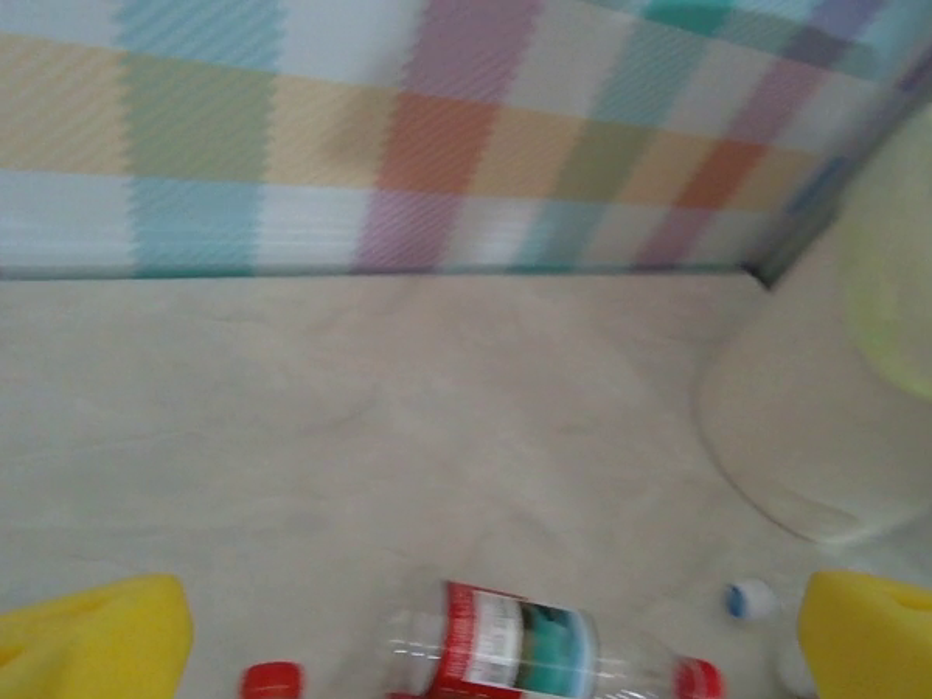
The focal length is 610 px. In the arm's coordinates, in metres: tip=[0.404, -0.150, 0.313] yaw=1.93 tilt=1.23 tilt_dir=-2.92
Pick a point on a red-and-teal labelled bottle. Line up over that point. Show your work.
Red-and-teal labelled bottle: at (513, 645)
Spot straight below the gripper: below the picture
Error right in the picture ≈ 0.102 m
Error up in the picture ≈ 0.078 m
Picture right, in the arm's axes = (cos(yaw), sin(yaw)) = (cos(1.93), sin(1.93)) = (-0.352, 0.936)
Picture up, in the arm's axes = (-sin(yaw), cos(yaw)) = (-0.936, -0.352)
Move = error right × picture right + error up × picture up = 0.102 × (-0.352, 0.936) + 0.078 × (-0.936, -0.352) = (-0.109, 0.068) m
New position = tip + move = (0.404, -0.150) + (-0.109, 0.068) = (0.295, -0.082) m
Length of the move = √((-0.109)² + 0.068²) = 0.128 m
Lined up before moving (within 0.02 m)? 0.128 ≥ 0.02, so no
